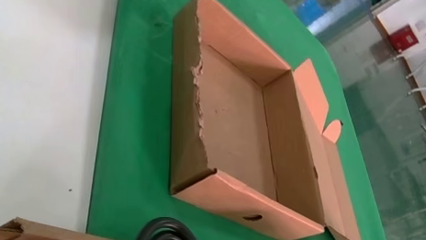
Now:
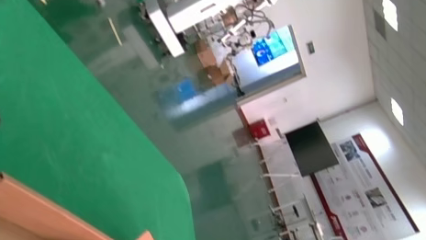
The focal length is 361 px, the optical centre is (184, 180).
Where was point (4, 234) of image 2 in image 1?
[204, 49]
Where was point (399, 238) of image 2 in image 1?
out of view
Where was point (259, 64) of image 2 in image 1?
out of view
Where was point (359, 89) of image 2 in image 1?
out of view
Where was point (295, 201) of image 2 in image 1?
out of view
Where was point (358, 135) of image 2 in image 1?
out of view
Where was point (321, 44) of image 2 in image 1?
out of view
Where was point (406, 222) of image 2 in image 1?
out of view
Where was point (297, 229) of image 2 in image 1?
out of view
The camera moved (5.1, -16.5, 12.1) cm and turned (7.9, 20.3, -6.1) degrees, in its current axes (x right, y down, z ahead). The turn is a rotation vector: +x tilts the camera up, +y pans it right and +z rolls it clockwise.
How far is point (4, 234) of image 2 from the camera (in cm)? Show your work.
In image 1: (204, 49)
Lens distortion: small
Without the rotation = (204, 49) rotated by (-7.9, -20.3, 6.1) degrees = (86, 96)
Parallax in y = 96 − 234 = -138 px
Pixels from centre = 96 − 180 = -84 px
Depth = (focal length × move down − pixels from centre × move ahead) ÷ parallax = (361 × (-16.5) − (-84) × 12.1) ÷ (-138) = (-5956.5 − (-1016.4)) ÷ (-138) = -4940.1 ÷ (-138) = 35.8 cm
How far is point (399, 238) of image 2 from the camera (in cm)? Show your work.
In image 1: out of view, so can't triangulate
Estimated depth ≈ 528.8 cm
